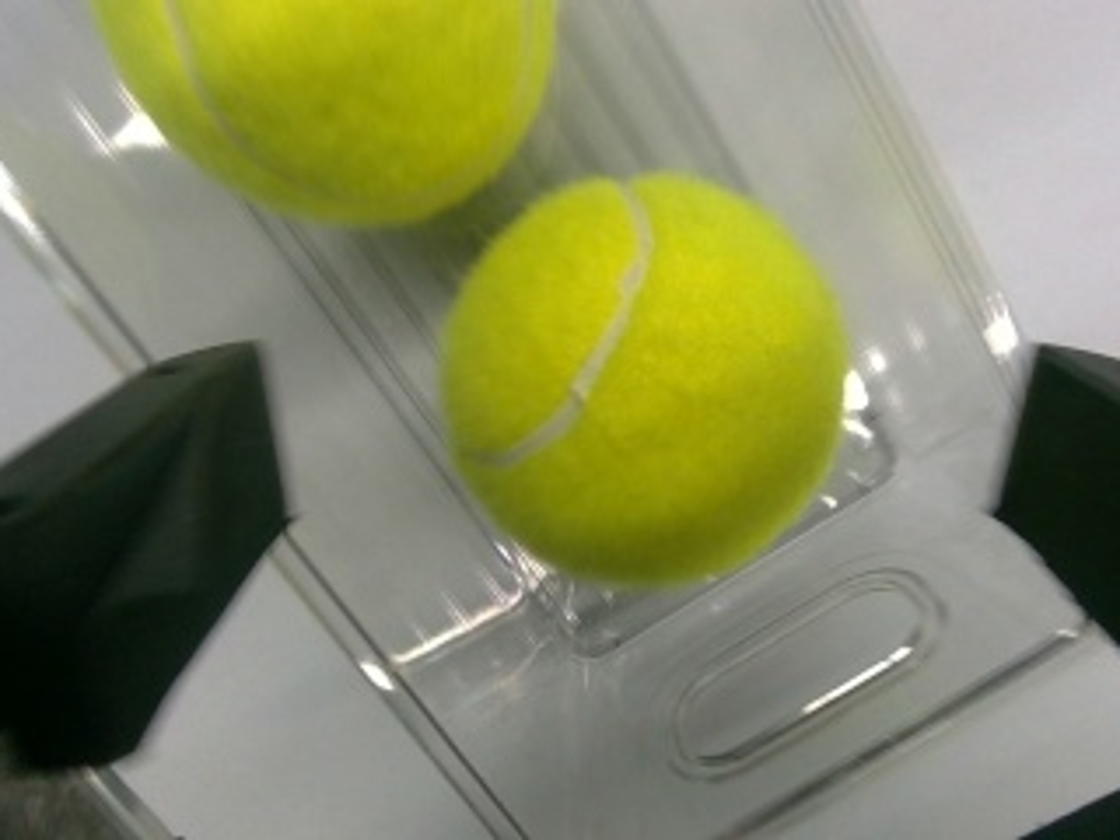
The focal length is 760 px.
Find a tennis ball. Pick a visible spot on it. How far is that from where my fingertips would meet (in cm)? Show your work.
Where the fingertips would meet: at (642, 387), depth: about 10.8 cm
Tennis ball: at (355, 106), depth: about 10.0 cm
Forward = object depth - fingertip depth = 10.0 - 10.8 = -0.8 cm
Right of the fingertips: about -3.8 cm
Down from the fingertips: about -3.7 cm
Straight-line distance = sqrt(forward^2 + right^2 + down^2) = sqrt((-0.8)^2 + (-3.8)^2 + (-3.7)^2) = 5.4 cm
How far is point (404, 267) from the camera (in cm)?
16.8
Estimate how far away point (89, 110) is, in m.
0.16
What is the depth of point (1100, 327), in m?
0.18
